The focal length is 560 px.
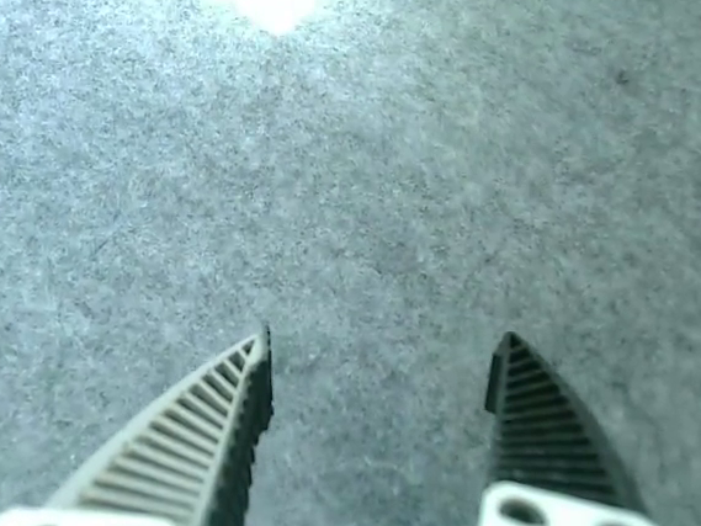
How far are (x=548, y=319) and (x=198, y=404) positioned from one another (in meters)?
0.120

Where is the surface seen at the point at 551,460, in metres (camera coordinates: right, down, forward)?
(0.031, 0.030, 0.089)

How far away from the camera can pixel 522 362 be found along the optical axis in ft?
0.377

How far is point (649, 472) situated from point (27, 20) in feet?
0.795

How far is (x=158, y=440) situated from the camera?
0.297 ft

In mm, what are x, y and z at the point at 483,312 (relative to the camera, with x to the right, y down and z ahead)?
(41, 15, 178)

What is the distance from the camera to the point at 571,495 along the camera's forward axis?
0.082 meters

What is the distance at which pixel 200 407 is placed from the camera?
99mm

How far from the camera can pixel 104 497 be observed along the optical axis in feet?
0.261

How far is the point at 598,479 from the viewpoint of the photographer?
0.084 meters

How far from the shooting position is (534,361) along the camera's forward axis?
0.375 ft

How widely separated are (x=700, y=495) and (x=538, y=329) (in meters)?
0.068

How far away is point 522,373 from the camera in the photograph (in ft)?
0.365

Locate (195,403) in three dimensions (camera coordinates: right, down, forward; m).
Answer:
(-0.028, 0.025, 0.100)

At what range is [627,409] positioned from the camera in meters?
0.178
